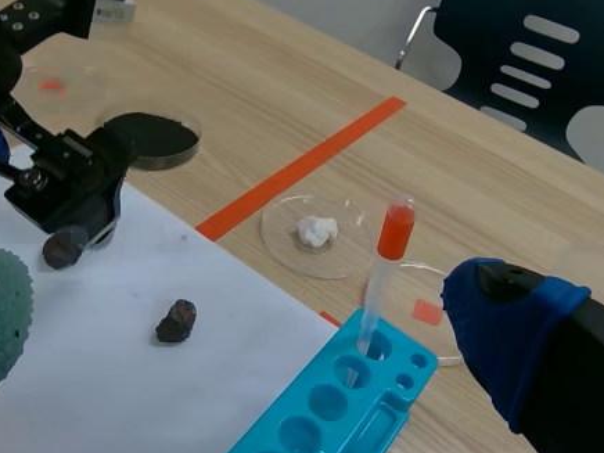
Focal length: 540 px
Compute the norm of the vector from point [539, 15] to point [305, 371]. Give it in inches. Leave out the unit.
42.6
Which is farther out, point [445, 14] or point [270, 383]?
point [445, 14]
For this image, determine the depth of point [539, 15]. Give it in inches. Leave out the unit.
43.3
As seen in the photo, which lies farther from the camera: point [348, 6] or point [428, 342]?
point [348, 6]
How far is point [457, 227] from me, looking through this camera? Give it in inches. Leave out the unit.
18.8
